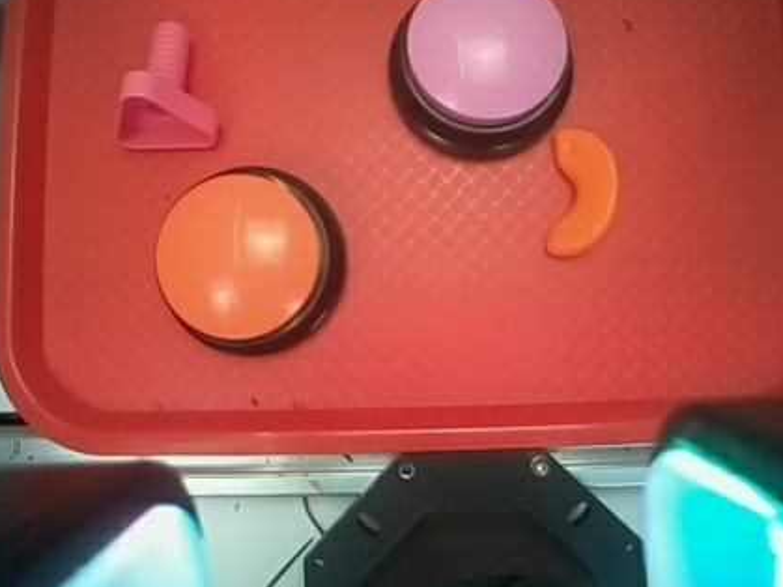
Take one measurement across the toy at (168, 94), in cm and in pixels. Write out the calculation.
Physical span ≈ 6.0 cm
Opposite edges: (168, 21), (168, 148)
Span in pixels = 148 − 21 = 127 px
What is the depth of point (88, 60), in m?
0.30
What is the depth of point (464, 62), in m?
0.26
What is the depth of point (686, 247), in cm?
29.7
